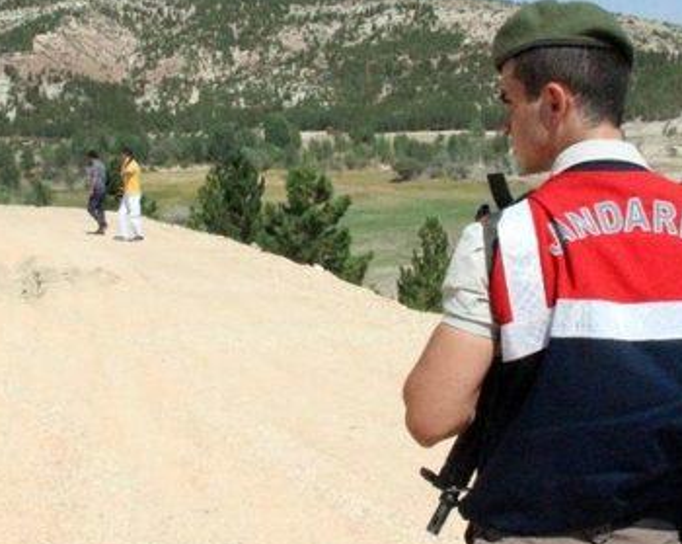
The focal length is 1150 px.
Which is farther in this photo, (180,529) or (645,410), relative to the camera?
(180,529)

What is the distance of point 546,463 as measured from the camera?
2.34 m

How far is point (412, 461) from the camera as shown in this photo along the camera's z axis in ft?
26.6

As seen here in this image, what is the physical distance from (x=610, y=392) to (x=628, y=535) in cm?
32

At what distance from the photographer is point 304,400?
9608mm

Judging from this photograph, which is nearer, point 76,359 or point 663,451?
point 663,451

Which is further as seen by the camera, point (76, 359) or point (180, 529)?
point (76, 359)

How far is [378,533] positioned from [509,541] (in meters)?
4.20

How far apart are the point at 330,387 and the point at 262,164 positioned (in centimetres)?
5337

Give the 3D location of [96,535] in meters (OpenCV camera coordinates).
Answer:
(-1.31, 1.41, 6.10)

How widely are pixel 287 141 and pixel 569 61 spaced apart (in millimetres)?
72694

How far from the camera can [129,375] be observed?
9870 millimetres

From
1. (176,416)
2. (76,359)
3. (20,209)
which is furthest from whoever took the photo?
(20,209)

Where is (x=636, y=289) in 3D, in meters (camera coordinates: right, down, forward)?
(0.58, 0.03, 2.29)

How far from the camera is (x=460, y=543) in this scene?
638 centimetres

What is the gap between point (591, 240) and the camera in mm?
2299

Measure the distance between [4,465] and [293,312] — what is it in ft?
23.0

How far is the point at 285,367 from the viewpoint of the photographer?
10780 millimetres

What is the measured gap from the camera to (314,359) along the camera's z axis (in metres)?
11.3

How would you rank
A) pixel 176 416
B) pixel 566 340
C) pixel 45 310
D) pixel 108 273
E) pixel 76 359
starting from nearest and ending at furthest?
pixel 566 340 < pixel 176 416 < pixel 76 359 < pixel 45 310 < pixel 108 273

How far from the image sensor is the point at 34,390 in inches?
360

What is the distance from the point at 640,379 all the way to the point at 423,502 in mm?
5015

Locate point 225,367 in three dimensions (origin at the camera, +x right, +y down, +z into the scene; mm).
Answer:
(-1062, 875, 10489)
